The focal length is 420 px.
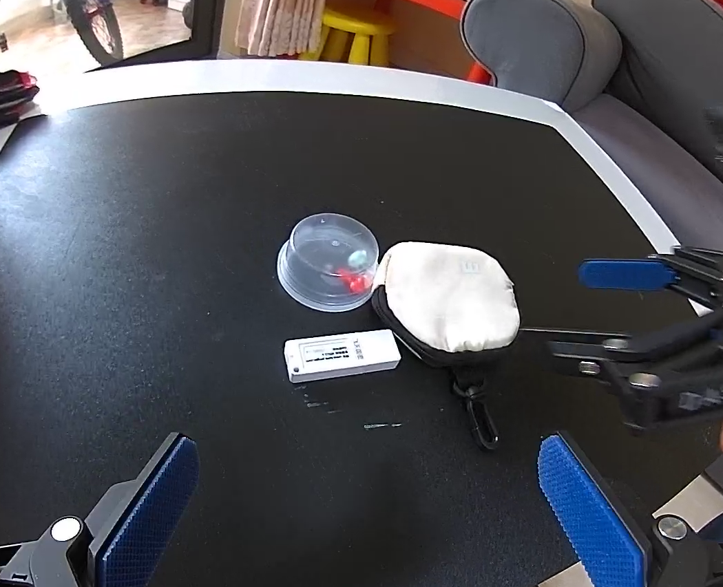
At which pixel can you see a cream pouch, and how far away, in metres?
(451, 298), 0.232 metres

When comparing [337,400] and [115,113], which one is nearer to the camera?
[337,400]

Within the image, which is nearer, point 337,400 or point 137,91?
point 337,400

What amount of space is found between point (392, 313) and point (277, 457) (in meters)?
0.09

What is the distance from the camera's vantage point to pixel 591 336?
0.469 feet

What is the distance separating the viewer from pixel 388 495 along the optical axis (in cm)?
17.6

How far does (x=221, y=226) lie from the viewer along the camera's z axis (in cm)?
25.6

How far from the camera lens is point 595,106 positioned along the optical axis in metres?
0.72

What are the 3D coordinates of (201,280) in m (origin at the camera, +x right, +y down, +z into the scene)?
(-0.090, -0.008, 0.227)

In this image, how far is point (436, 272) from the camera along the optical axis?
241mm

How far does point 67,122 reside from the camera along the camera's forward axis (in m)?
0.30

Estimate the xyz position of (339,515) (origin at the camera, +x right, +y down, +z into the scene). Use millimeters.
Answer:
(-10, 96, 166)

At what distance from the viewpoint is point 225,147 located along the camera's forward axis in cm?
31.0

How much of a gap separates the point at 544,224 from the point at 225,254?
262 millimetres

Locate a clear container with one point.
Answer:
(330, 263)

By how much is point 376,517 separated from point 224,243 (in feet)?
0.58

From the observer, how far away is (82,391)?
0.17 m

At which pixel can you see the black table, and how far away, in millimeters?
[124,270], 219 millimeters

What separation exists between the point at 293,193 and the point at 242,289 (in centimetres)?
9.3

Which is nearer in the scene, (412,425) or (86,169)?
(412,425)
